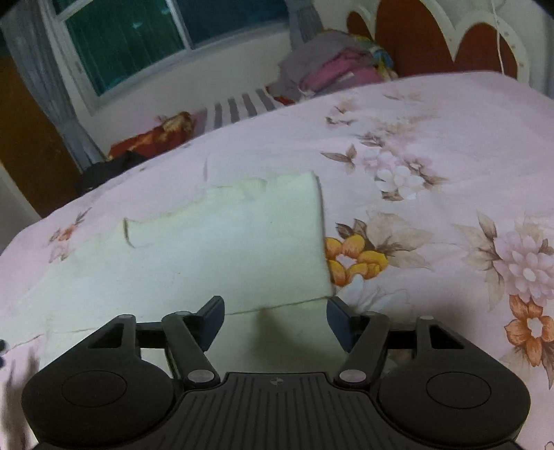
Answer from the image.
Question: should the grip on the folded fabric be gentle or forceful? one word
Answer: Gentle

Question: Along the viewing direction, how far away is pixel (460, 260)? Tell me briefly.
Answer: Close to 18.1 centimetres.

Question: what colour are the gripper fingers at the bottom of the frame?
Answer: Black

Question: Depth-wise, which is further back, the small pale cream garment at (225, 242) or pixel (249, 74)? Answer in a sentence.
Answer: That's pixel (249, 74).

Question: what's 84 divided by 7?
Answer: 84 divided by 7 is 12.

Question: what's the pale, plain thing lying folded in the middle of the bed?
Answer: It's a piece of folded fabric, probably a garment.

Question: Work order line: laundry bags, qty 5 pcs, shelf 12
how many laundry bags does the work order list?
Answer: The work order lists 5 pcs of laundry bags.

